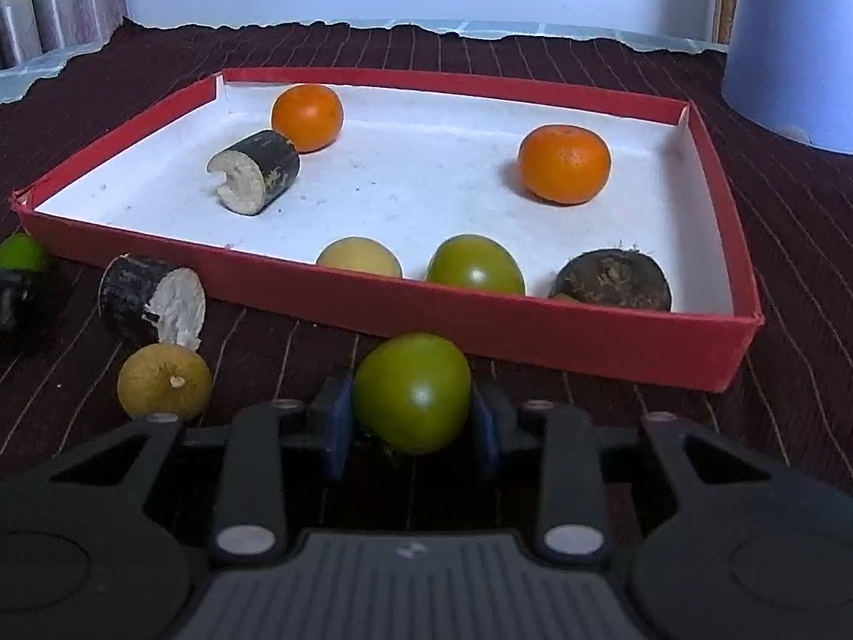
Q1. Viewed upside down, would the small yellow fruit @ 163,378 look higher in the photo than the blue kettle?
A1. Yes

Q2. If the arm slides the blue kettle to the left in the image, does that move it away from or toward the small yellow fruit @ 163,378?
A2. Toward

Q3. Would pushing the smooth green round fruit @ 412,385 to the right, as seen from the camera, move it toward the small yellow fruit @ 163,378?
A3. No

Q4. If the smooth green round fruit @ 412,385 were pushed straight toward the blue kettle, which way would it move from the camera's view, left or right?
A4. Right

